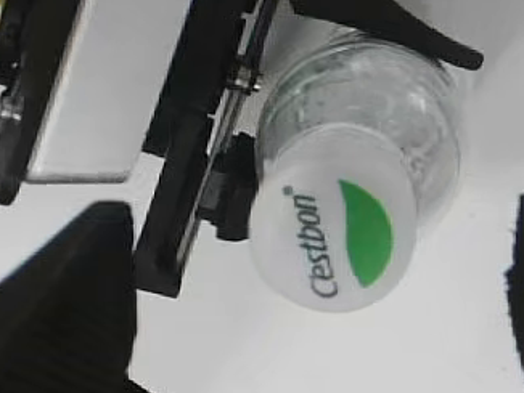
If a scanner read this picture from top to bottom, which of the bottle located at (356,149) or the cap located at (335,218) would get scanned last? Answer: the cap
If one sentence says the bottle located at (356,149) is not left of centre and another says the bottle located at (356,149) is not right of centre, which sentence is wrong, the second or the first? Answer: the second
